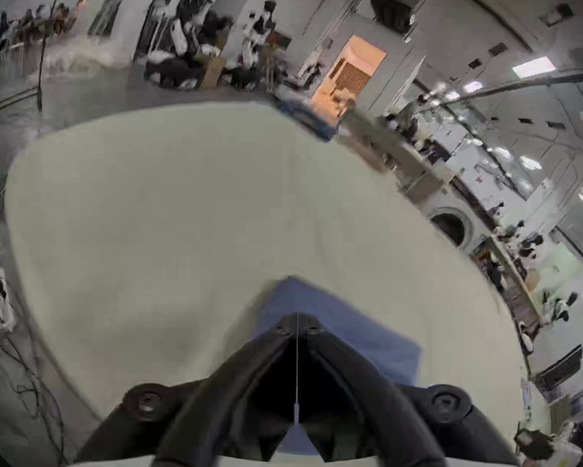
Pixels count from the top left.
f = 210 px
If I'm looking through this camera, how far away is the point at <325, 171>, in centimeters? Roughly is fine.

About 59 cm

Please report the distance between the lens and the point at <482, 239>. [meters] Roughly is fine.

About 1.20 m

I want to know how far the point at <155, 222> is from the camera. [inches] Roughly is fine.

About 9 in

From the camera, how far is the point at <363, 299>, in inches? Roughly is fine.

About 13 in

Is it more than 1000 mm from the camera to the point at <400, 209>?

No

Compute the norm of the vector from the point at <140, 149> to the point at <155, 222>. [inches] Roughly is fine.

About 6 in

